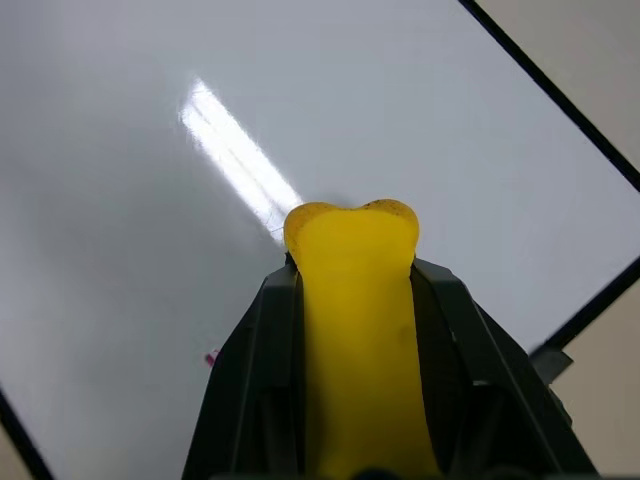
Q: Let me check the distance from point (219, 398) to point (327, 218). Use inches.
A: Straight line: 1.9 in.
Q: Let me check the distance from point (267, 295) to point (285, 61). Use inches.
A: Straight line: 3.3 in.
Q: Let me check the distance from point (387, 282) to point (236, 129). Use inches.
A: Straight line: 2.8 in.
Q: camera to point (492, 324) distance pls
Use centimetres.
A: Close to 7.4 cm.
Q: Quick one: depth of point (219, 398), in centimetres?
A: Depth: 6.3 cm.
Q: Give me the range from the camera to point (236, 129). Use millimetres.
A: Maybe 126 mm.
